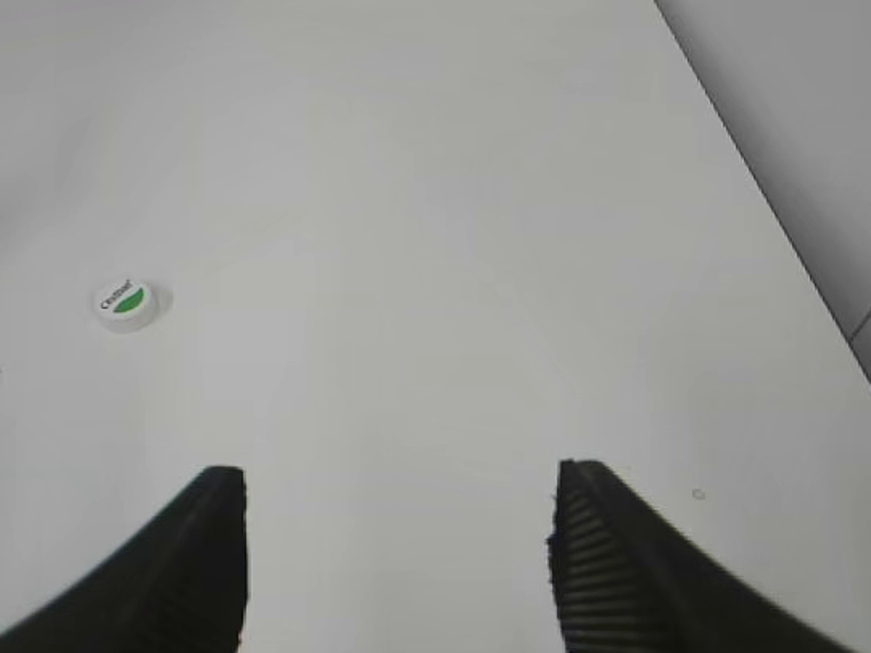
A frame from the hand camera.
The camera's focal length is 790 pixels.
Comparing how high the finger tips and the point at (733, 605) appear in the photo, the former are higher.
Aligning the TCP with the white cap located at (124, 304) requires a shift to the left.
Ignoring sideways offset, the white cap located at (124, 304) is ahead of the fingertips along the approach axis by 31 cm.
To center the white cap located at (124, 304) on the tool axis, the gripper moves 15 cm to the left and 8 cm down.
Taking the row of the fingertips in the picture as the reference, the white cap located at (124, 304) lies above it.
